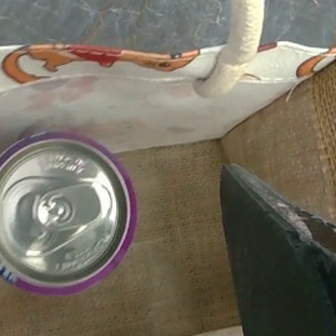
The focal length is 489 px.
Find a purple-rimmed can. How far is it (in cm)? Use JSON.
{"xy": [61, 211], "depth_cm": 18.0}
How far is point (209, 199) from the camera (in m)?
0.30
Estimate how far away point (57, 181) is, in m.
0.18
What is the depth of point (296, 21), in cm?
34.1
